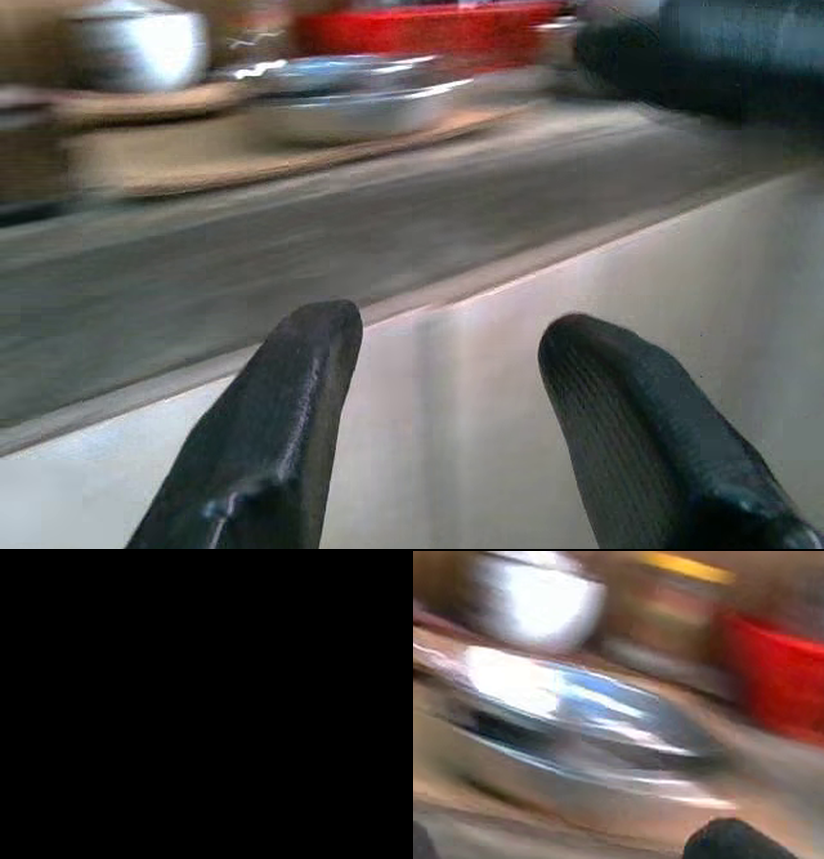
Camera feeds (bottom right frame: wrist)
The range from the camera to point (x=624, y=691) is 36 centimeters.
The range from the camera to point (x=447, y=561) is 77 centimeters.
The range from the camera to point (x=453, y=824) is 24 centimeters.
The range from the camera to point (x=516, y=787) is 26 centimeters.
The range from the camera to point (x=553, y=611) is 67 centimeters.
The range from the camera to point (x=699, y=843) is 10 centimeters.
